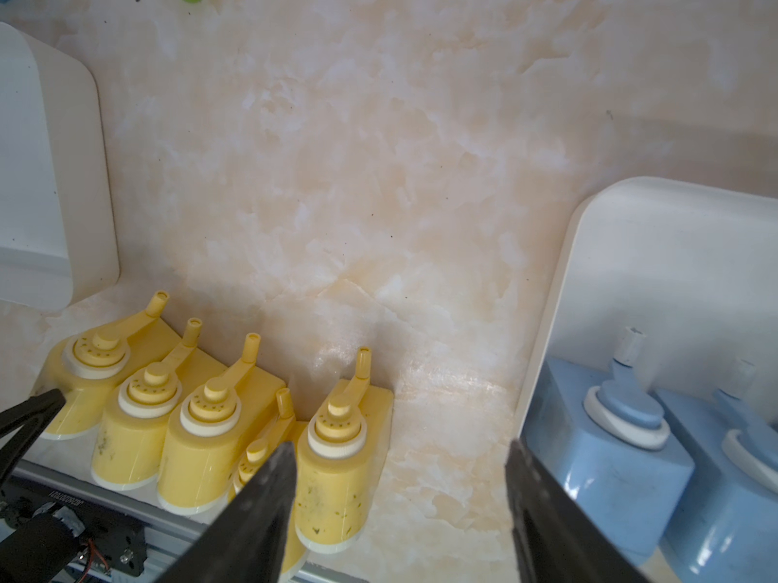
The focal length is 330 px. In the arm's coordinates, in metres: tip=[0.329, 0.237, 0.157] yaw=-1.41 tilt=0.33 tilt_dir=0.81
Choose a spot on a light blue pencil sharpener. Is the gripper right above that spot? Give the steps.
Light blue pencil sharpener: pixel (597, 432)
Spot straight below the gripper: (443, 313)
Gap right in the picture ~ 0.080 m
Gap up in the picture ~ -0.027 m
Picture right, in the arm's axes = (cos(yaw), sin(yaw)) = (cos(-1.41), sin(-1.41)) = (0.160, -0.987)
Picture up, in the arm's axes = (-sin(yaw), cos(yaw)) = (0.987, 0.160)
Move = gap right * picture right + gap up * picture up = 0.080 * (0.160, -0.987) + (-0.027) * (0.987, 0.160) = (-0.014, -0.083) m
New position = tip + move = (0.329, 0.237) + (-0.014, -0.083) = (0.315, 0.154) m
Distance to move = sqrt((-0.014)**2 + (-0.083)**2) = 0.084 m
Lined up (within 0.02 m)? 0.084 >= 0.02, so no
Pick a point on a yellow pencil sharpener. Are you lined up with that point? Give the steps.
Yellow pencil sharpener: pixel (344, 438)
Spot straight below the gripper: (443, 313)
Gap right in the picture ~ -0.048 m
Gap up in the picture ~ -0.052 m
Picture right, in the arm's axes = (cos(yaw), sin(yaw)) = (cos(-1.41), sin(-1.41)) = (0.160, -0.987)
Picture up, in the arm's axes = (-sin(yaw), cos(yaw)) = (0.987, 0.160)
Move = gap right * picture right + gap up * picture up = -0.048 * (0.160, -0.987) + (-0.052) * (0.987, 0.160) = (-0.059, 0.039) m
New position = tip + move = (0.329, 0.237) + (-0.059, 0.039) = (0.270, 0.276) m
Distance to move = sqrt((-0.059)**2 + 0.039**2) = 0.071 m
Lined up (within 0.02 m)? 0.071 >= 0.02, so no
